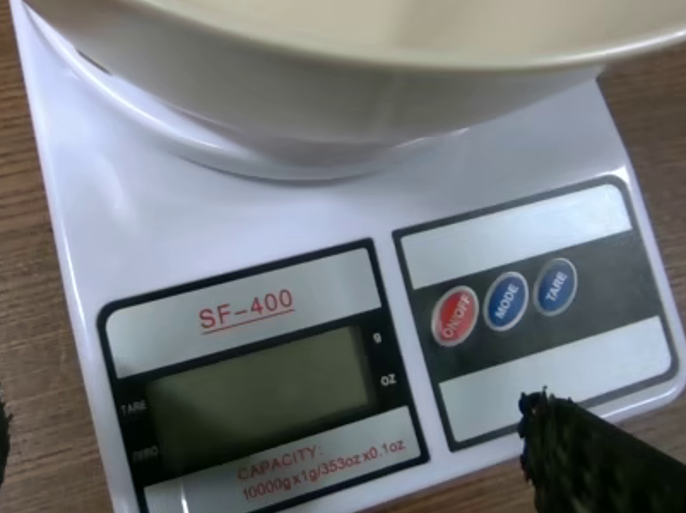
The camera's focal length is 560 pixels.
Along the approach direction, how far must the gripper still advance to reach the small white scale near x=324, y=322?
Around 0.039 metres forward.
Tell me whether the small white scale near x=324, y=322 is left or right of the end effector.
Right for the small white scale near x=324, y=322.
